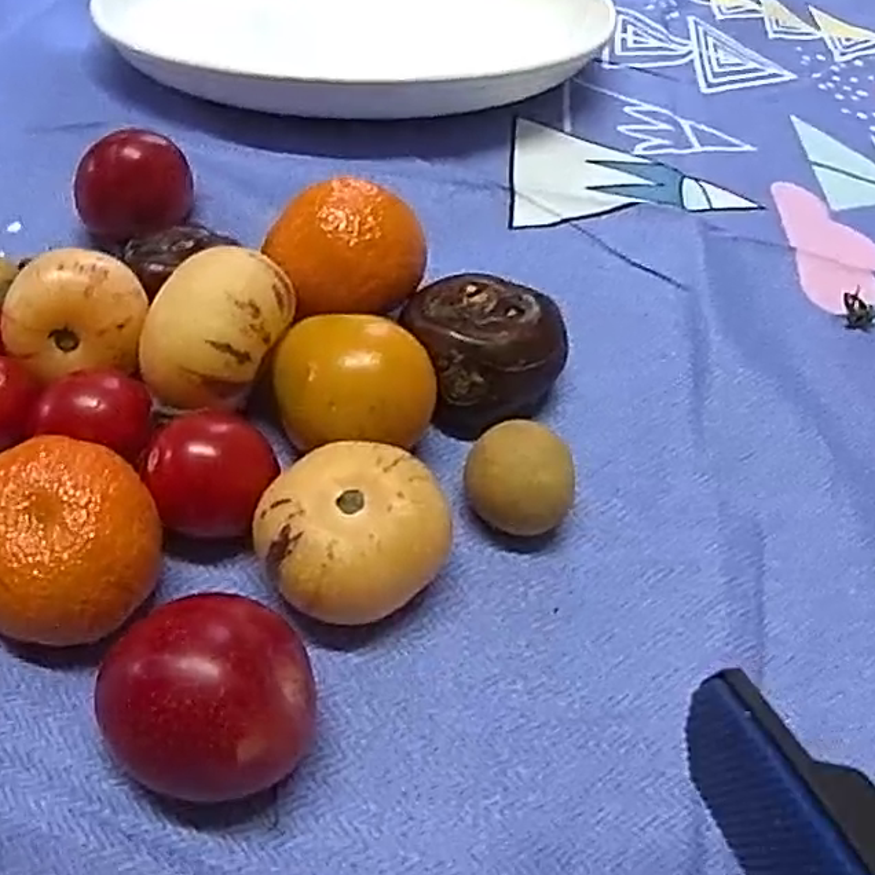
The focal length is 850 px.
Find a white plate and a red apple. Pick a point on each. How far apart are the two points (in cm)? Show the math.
White plate: pixel (292, 17), depth ~ 40.9 cm
Red apple: pixel (208, 694), depth ~ 13.8 cm
Gap across the image ~ 26.7 cm
Depth gap = 40.9 - 13.8 = 27.1 cm
Straight-line distance = sqrt(gap across the image**2 + depth gap**2) = sqrt(26.7**2 + 27.1**2) = 38.0 cm
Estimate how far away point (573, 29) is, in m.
0.379
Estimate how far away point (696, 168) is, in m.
0.320
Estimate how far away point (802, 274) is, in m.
0.274
